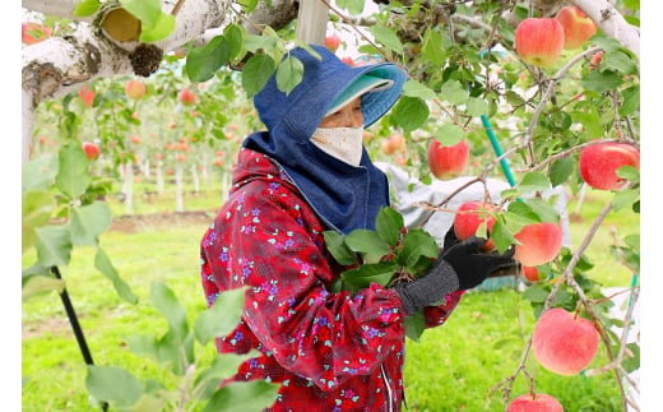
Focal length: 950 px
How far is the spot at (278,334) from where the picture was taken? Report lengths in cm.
148
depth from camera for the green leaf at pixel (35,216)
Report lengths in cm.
96
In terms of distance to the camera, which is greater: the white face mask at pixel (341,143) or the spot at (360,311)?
white face mask at pixel (341,143)
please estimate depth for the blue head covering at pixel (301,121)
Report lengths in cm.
162
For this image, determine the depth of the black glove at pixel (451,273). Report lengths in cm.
154
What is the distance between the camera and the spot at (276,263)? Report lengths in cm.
151
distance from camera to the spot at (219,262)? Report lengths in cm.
165
